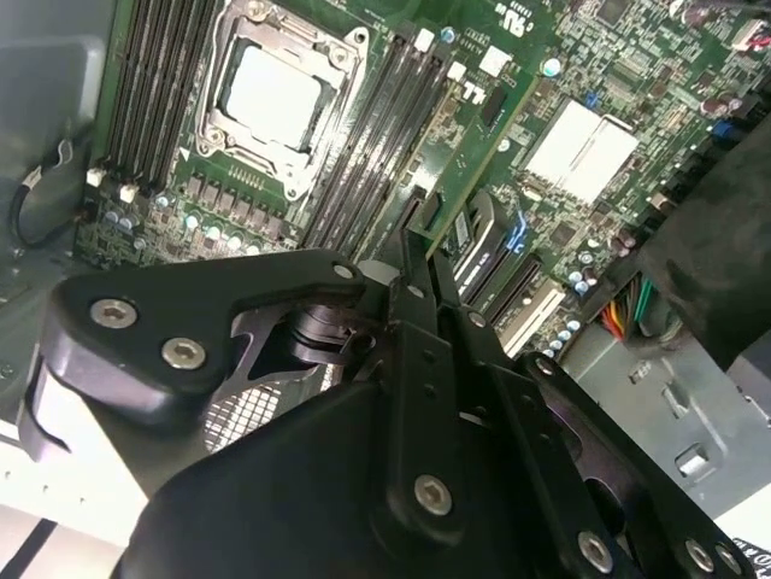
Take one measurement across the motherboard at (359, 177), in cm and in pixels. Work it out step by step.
Physical span: about 33.3 cm
Edge pixels: (87, 177), (676, 177)
Span in the image = 676 - 87 = 589 px
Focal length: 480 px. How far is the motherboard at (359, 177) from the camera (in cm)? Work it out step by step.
Depth = focal length * physical span / span in the image = 480 * 33.3 / 589 = 27.1 cm
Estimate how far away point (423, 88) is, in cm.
24.8
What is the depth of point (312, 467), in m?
0.067
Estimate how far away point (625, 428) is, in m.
0.250
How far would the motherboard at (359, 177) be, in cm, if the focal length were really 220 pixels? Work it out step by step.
Depth = focal length * physical span / span in the image = 220 * 33.3 / 589 = 12.4 cm
